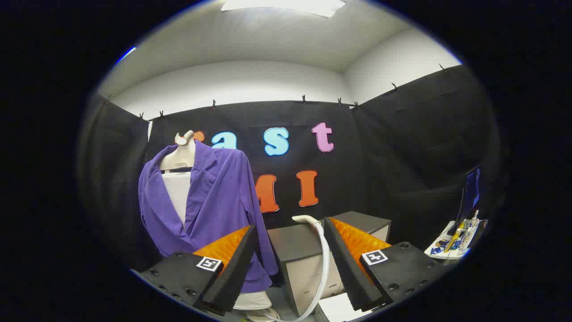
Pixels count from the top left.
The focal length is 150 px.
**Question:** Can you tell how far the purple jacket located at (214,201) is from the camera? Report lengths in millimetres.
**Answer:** 365 millimetres.

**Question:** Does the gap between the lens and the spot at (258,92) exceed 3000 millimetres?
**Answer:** No

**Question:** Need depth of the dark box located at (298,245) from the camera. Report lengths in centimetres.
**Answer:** 51.0 centimetres from the camera.

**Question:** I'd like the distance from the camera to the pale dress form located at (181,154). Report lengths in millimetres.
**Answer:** That's 387 millimetres.

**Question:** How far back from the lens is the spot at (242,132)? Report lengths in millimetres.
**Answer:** Roughly 1090 millimetres.

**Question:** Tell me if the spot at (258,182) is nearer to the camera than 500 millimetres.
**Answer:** No

